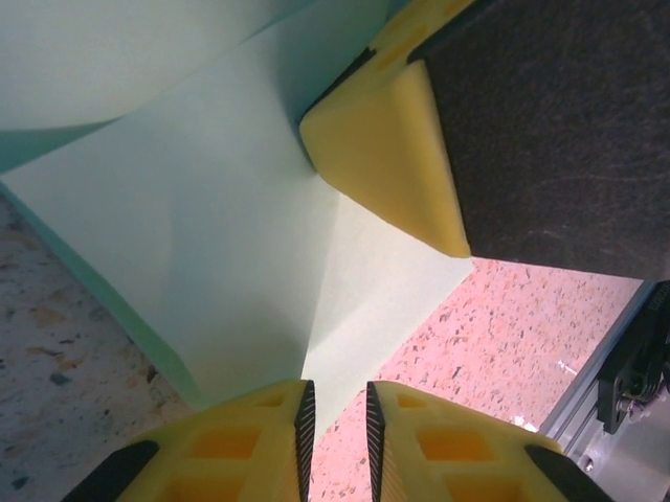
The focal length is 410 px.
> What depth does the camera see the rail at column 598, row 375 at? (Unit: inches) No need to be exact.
11
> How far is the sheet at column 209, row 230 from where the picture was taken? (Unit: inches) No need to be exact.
3
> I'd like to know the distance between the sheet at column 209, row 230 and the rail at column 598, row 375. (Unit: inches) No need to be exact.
12
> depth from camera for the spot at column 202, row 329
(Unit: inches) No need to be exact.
3
